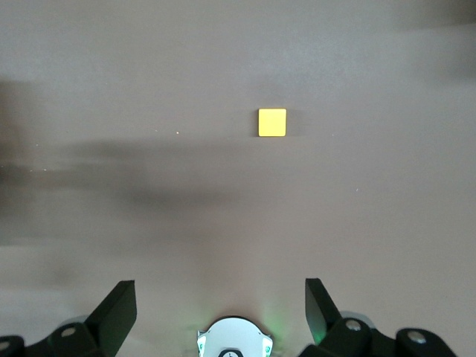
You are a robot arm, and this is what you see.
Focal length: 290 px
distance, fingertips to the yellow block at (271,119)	16.3 inches
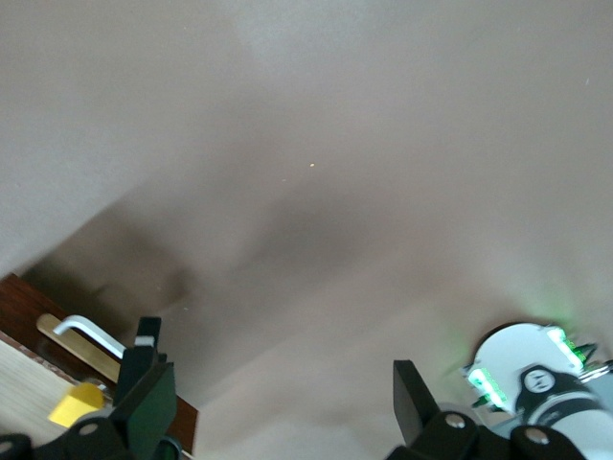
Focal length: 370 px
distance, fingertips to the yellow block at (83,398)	16.9 inches
